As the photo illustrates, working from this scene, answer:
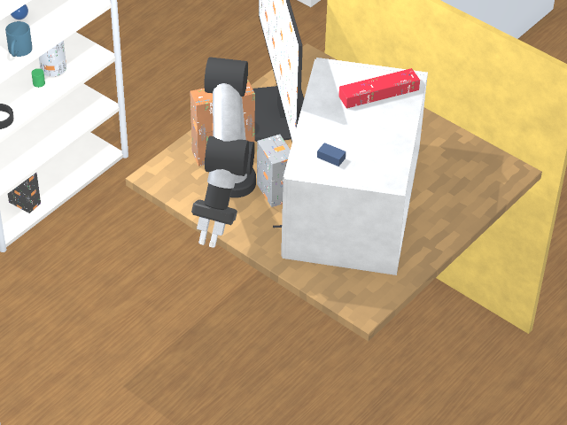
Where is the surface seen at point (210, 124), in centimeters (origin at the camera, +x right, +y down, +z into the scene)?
(-19.2, -23.2, 400.7)

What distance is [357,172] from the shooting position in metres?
3.69

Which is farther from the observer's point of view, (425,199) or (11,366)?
(11,366)

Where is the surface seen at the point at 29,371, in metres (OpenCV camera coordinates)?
(-0.761, 0.477, 4.567)

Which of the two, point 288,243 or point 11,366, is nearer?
point 288,243

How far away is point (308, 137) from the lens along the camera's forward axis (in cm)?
377.4

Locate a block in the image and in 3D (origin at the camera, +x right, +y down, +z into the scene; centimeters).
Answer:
(331, 154), at (11.7, -14.1, 369.8)

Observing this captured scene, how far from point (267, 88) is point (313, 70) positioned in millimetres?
378

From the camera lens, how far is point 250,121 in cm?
404.7

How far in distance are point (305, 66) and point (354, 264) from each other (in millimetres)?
798

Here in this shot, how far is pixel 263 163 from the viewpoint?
3.95 meters

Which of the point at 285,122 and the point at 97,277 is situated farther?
the point at 97,277

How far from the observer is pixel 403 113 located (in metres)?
3.84

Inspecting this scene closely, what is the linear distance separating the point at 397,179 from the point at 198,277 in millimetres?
1323

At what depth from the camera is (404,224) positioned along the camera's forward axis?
12.937ft

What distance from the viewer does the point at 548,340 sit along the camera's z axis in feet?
15.39

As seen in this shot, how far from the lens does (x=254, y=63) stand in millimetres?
5595

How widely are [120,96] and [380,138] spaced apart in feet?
4.89
